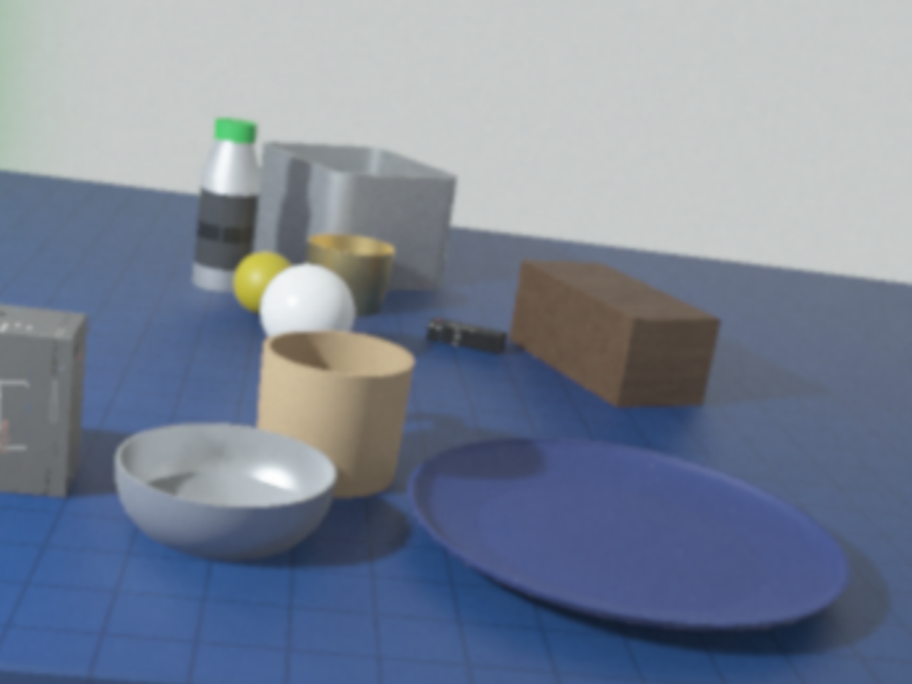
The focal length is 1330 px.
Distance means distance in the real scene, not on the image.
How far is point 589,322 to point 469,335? 9.1 centimeters
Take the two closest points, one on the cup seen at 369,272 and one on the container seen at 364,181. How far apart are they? 1.4 centimeters
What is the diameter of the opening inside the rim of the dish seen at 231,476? 9.1 centimeters
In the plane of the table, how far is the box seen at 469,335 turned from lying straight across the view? 15°
